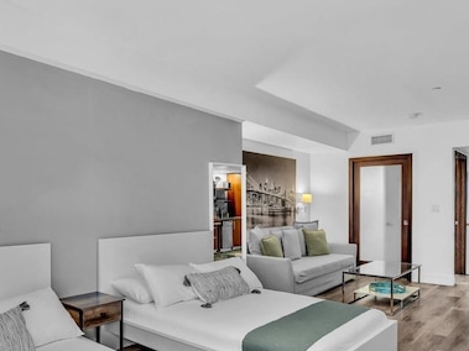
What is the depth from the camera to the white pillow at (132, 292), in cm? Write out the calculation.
Opposite edges: (111, 283), (152, 299)
Real span across the line of sight ≈ 37.2 cm
Span in the image = √((152 - 111)² + (299 - 283)²) = 44 px
Focal length ≈ 410 px
Distance from the camera = focal length × real span / span in the image = 410 × 37.2 / 44 = 346.6 cm
